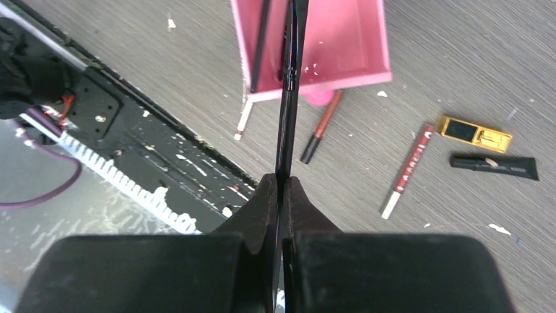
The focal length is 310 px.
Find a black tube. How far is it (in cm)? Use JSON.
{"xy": [518, 166], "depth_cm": 36.7}
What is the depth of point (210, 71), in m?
0.40
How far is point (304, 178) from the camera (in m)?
0.42
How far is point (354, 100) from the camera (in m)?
0.39
